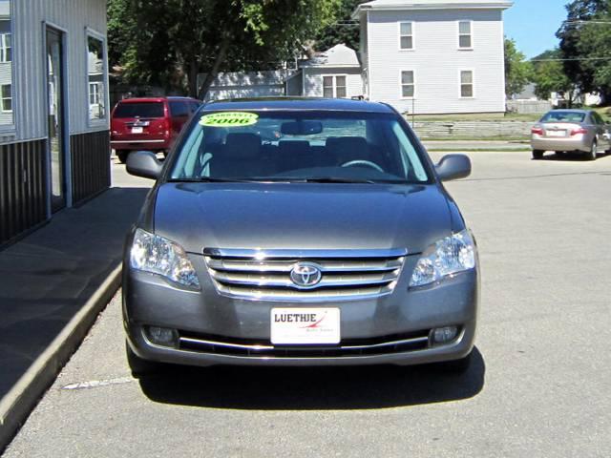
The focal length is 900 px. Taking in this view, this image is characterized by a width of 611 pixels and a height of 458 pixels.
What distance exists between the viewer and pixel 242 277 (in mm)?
4586

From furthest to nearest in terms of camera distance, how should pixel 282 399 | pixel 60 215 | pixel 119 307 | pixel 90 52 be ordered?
pixel 90 52, pixel 60 215, pixel 119 307, pixel 282 399

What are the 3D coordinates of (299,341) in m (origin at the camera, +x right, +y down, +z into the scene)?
(-0.03, 0.58, 4.60)

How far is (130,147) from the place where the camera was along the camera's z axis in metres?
24.0

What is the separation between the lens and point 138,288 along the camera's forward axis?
475 centimetres

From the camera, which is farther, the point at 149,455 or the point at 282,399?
the point at 282,399

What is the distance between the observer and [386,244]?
4680mm

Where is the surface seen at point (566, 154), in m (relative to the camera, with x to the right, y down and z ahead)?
(8.37, -2.40, 28.78)

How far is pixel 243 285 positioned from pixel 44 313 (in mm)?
2571

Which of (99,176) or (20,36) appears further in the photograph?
(99,176)

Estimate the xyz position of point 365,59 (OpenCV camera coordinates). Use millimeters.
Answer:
(3382, -9604, 50875)

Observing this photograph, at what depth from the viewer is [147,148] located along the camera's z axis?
78.7ft

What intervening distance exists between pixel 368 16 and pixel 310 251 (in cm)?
4483

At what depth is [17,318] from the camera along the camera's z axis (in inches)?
253

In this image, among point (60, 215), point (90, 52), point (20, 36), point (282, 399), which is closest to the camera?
point (282, 399)

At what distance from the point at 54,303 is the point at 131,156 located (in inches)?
50.5

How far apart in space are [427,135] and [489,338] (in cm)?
3324

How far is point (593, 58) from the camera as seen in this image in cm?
7406

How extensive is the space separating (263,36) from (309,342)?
4262 centimetres

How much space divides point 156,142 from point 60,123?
11427mm

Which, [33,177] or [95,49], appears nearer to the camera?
[33,177]

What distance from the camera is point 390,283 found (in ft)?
15.1

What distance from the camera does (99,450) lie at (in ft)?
14.3
